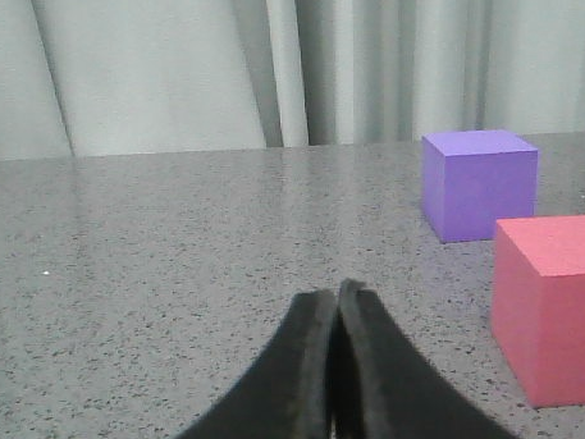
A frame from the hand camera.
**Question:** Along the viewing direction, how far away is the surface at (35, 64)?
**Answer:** approximately 62.5 centimetres

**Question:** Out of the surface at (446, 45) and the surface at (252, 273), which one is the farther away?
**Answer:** the surface at (446, 45)

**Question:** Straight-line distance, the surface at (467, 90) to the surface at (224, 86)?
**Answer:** approximately 26.2 centimetres

